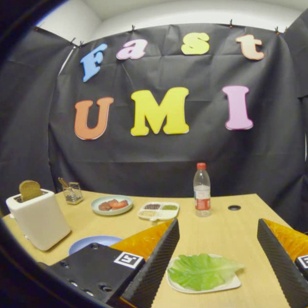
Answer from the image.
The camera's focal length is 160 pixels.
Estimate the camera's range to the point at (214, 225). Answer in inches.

18.3 inches

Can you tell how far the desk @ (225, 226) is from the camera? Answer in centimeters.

44.1 centimeters

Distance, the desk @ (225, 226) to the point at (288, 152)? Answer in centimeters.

67.2 centimeters

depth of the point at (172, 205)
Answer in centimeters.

67.5 centimeters

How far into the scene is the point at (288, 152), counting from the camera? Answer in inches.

27.5 inches

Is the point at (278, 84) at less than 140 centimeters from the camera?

Yes

